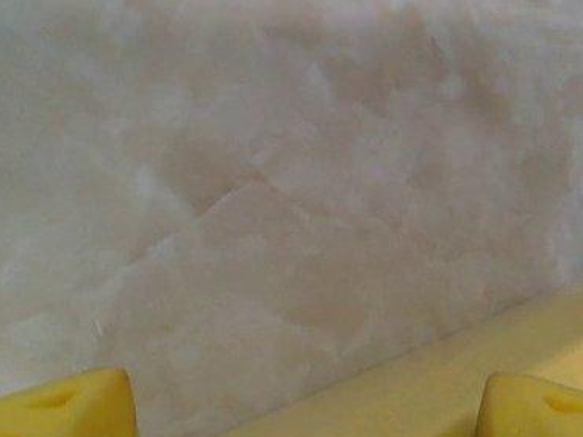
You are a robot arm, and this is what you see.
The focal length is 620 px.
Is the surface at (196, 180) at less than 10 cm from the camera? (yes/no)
No
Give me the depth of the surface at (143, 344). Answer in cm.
20.1 cm from the camera.
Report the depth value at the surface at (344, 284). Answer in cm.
It's 24.6 cm away.
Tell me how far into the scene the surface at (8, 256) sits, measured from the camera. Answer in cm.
The surface at (8, 256) sits about 18.4 cm away.
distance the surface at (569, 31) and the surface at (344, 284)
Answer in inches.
It comes to 9.1 in.
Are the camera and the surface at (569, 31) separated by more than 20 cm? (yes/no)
Yes
